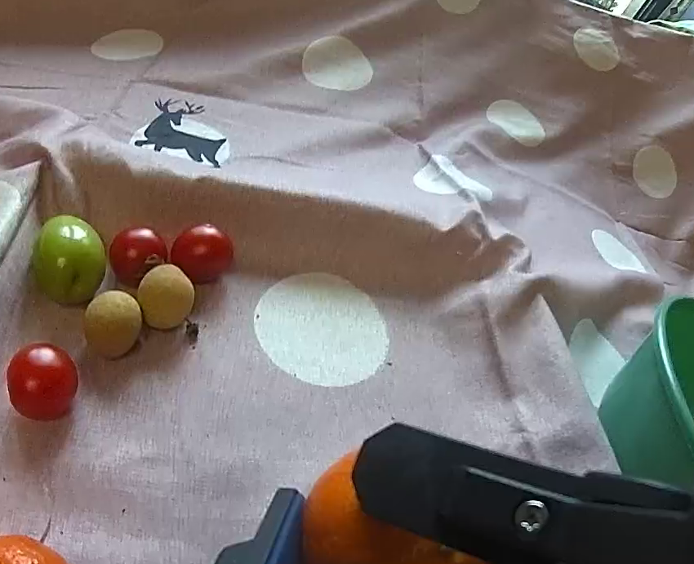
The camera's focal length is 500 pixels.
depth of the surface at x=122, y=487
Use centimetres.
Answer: Maybe 15.2 cm.
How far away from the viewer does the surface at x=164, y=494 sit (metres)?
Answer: Close to 0.156 m.
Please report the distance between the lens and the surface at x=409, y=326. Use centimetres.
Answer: The depth is 26.0 cm.
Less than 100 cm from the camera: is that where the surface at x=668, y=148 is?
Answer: yep
